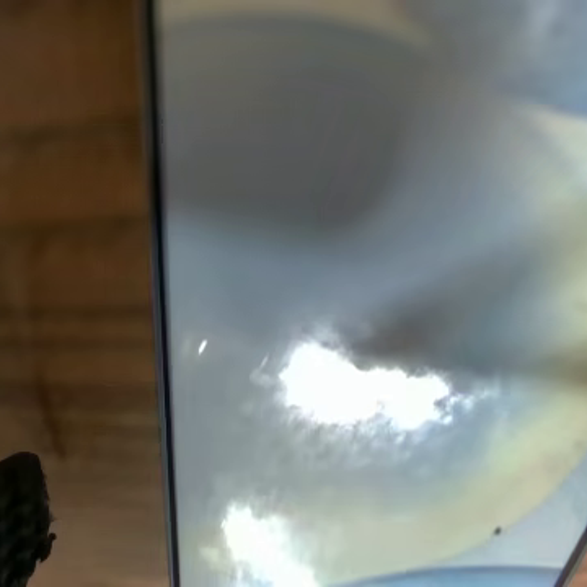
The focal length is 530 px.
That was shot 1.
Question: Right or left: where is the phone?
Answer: right

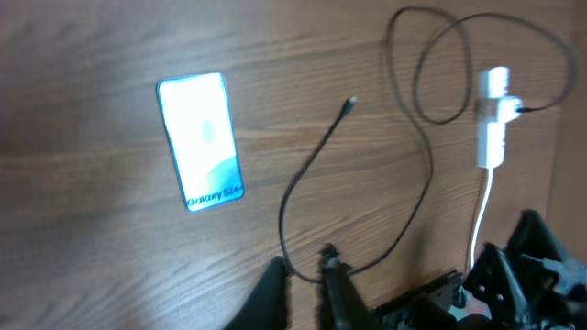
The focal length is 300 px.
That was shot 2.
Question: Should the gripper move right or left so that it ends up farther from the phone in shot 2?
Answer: right

